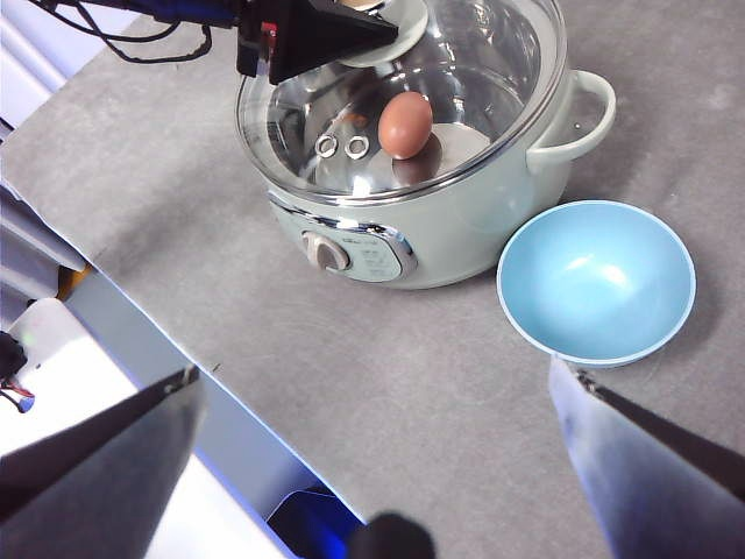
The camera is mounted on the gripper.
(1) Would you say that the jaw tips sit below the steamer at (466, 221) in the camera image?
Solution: Yes.
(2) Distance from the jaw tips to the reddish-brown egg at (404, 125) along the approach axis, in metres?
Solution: Around 0.314 m forward.
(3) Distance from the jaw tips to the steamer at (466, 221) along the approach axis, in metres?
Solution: Around 0.218 m forward.
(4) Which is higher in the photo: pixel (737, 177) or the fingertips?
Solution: In the photo, pixel (737, 177) appears higher than the fingertips.
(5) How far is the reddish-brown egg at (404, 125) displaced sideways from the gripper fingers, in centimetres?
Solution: Maybe 1.9 cm right.
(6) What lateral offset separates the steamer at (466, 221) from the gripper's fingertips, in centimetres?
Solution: My estimate is 5.6 cm right.
